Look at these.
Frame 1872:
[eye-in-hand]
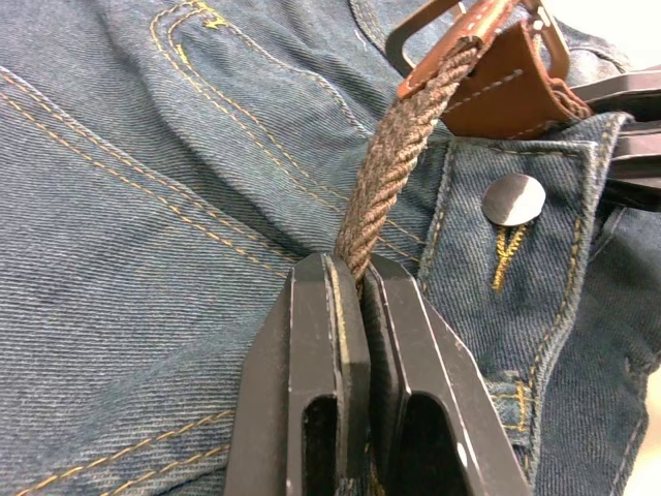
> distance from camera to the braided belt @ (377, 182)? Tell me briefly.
85 millimetres or so.
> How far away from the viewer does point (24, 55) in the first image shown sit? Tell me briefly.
142 millimetres, roughly.
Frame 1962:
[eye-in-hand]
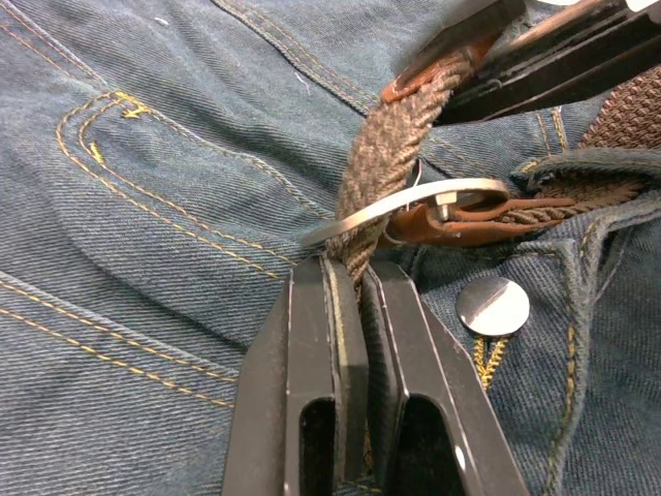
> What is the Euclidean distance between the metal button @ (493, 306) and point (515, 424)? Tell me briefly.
About 25 millimetres apart.
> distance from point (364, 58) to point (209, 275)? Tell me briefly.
Straight line: 150 millimetres.
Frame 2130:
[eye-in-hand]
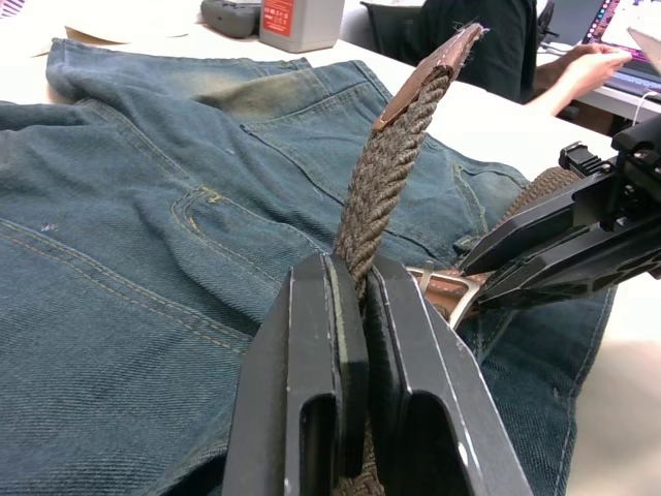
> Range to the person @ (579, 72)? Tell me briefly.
849 millimetres, roughly.
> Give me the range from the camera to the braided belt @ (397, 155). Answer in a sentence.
Its depth is about 87 millimetres.
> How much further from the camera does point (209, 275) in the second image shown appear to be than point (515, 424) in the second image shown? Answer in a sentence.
It's 30 millimetres farther away.
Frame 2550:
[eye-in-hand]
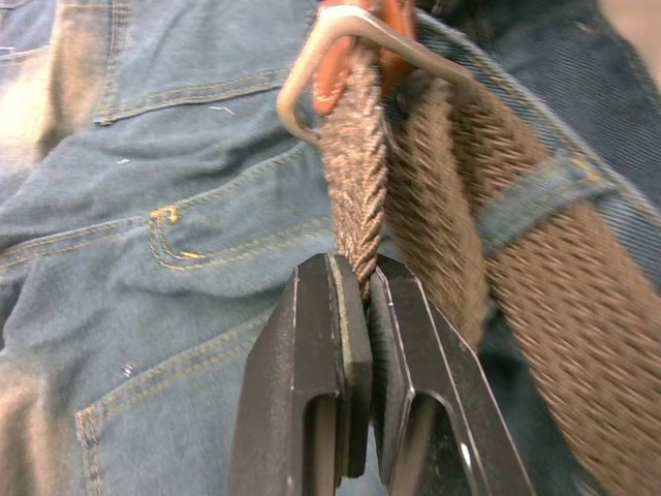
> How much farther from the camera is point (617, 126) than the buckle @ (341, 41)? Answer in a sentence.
That's about 49 millimetres.
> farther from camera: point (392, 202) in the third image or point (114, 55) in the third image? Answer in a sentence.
Point (114, 55) in the third image is further away.
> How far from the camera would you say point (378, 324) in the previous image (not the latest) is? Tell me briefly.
Looks like 69 millimetres.
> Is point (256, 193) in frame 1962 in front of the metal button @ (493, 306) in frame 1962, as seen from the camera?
No
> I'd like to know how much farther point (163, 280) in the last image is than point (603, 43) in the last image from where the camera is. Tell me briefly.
Roughly 55 millimetres.
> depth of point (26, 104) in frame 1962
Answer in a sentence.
The camera is 153 millimetres from point (26, 104) in frame 1962.
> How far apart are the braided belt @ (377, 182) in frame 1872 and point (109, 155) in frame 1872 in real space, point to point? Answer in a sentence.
That's roughly 92 millimetres.
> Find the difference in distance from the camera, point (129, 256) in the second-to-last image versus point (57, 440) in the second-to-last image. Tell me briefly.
by 67 millimetres
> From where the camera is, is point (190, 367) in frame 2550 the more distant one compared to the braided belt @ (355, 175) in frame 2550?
Yes
